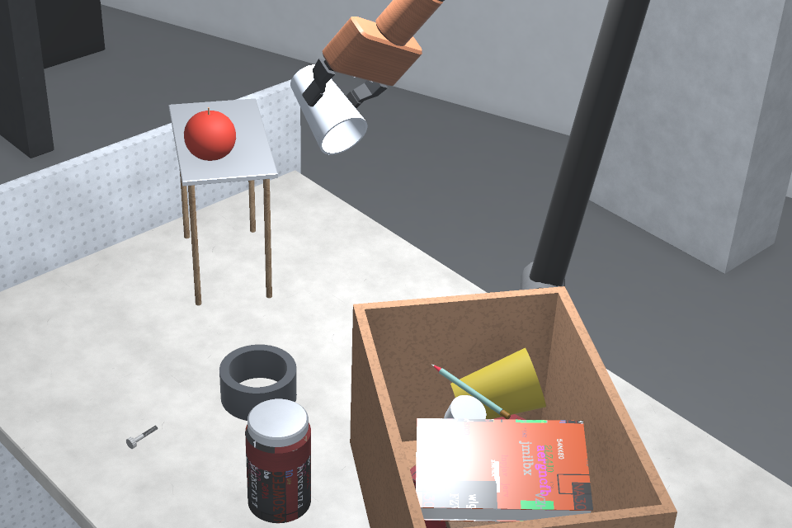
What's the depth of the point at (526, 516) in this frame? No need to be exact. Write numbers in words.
one hundred thirty-nine centimetres
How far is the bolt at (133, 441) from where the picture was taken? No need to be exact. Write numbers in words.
one hundred sixty-four centimetres
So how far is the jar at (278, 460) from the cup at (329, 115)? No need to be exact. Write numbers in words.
forty-two centimetres
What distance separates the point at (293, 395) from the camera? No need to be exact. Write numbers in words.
one hundred seventy-one centimetres
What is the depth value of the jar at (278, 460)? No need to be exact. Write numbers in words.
one hundred forty-eight centimetres
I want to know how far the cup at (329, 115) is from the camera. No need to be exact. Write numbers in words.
one hundred sixty centimetres
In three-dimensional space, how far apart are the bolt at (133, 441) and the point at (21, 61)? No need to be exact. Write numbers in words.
two hundred twenty-four centimetres
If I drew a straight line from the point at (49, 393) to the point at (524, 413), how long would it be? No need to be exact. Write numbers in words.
sixty-two centimetres
